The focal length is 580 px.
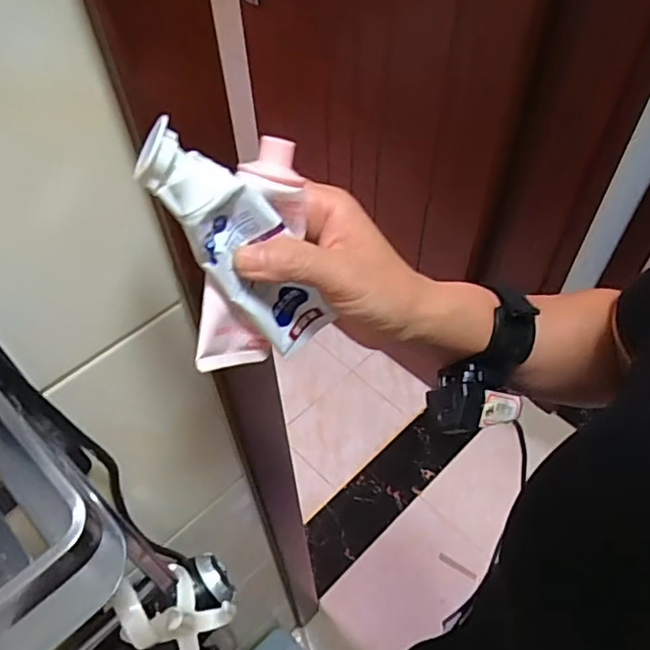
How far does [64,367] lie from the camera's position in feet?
1.197

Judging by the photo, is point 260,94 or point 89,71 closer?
point 89,71

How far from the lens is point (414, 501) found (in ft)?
4.919

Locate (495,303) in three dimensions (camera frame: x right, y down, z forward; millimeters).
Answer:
(111, -13, 371)

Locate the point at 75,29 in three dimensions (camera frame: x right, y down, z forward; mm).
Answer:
(-107, -127, 262)

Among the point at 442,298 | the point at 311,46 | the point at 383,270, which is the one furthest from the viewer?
the point at 311,46

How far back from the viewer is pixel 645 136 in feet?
3.267

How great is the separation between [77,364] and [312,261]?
0.177 metres

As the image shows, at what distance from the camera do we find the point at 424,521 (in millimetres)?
1462

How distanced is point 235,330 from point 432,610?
1236 mm

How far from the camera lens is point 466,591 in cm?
133.5

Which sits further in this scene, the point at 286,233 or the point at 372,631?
the point at 372,631

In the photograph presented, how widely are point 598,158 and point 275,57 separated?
85.7cm

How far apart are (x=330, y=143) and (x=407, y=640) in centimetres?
142.7

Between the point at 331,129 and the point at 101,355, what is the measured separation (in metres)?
1.561

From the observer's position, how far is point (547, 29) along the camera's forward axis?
959 millimetres

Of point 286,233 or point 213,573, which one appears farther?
point 213,573

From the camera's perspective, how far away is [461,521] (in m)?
1.408

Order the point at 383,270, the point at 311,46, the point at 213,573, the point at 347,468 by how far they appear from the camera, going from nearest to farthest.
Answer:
the point at 383,270, the point at 213,573, the point at 311,46, the point at 347,468

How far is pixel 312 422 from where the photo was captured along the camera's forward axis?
167.0cm

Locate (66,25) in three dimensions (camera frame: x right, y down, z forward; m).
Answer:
(-0.111, -0.128, 0.261)

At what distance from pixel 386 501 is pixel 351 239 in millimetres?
1304

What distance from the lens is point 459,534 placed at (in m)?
1.427
